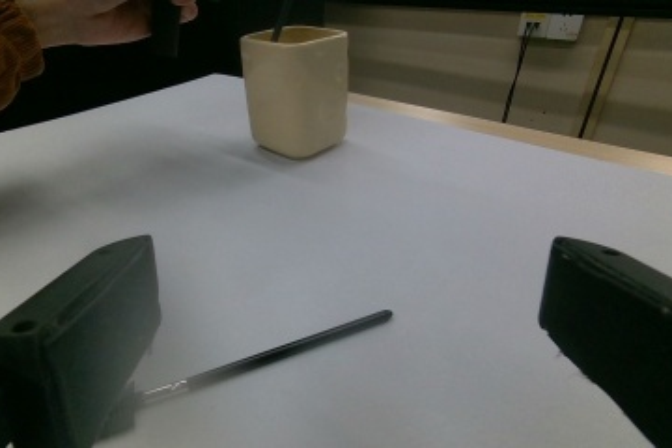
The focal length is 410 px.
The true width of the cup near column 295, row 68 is 9.6 cm.
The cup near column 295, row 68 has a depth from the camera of 34.7 cm.
